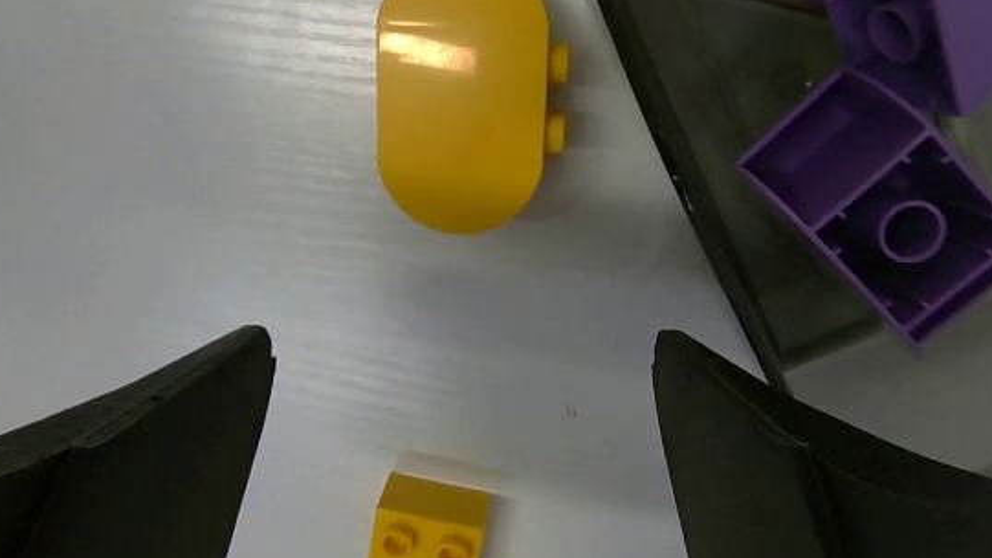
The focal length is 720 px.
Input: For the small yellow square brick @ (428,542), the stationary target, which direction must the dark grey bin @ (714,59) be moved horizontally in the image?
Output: Left.
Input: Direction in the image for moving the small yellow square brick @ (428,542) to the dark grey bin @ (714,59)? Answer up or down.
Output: Up.
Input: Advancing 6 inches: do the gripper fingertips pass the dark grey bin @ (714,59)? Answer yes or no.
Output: Yes.
